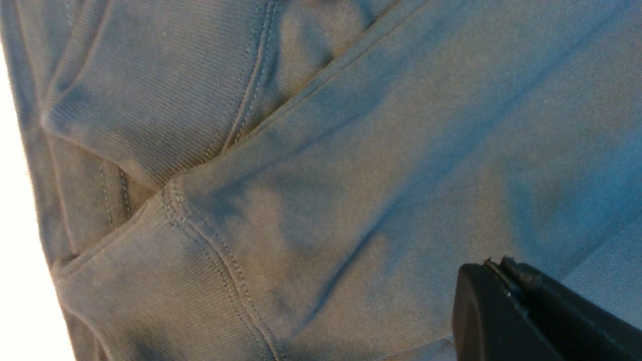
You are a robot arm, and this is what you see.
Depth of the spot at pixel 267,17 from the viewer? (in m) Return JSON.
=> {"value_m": 0.151}
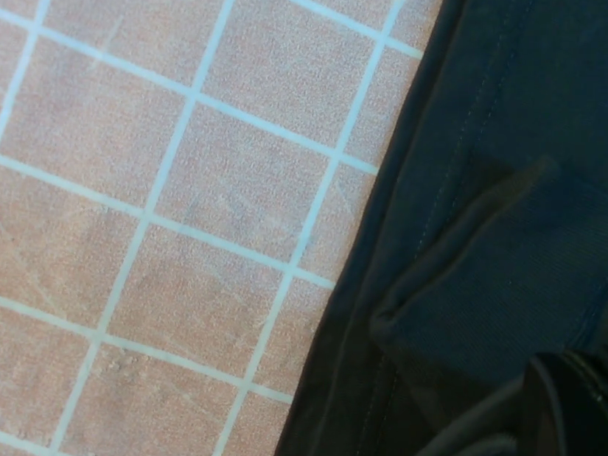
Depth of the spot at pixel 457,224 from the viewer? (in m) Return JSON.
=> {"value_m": 0.212}
